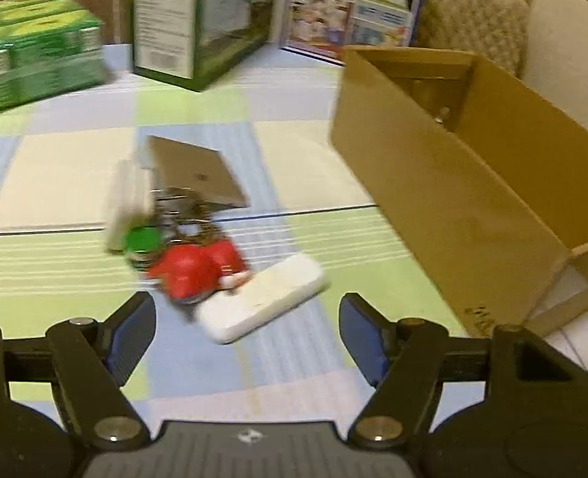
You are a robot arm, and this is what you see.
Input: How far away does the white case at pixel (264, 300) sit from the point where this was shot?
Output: 34.0 cm.
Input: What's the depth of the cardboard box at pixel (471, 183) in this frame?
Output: 32.3 cm.
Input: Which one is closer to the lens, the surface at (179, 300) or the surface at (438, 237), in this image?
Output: The surface at (179, 300).
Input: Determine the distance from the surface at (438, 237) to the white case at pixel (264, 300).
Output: 15.9 cm.
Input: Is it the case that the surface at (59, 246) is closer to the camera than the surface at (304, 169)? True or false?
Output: True.
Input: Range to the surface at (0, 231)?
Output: 35.3 cm.
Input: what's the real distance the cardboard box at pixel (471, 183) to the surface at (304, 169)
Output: 21.8 cm.
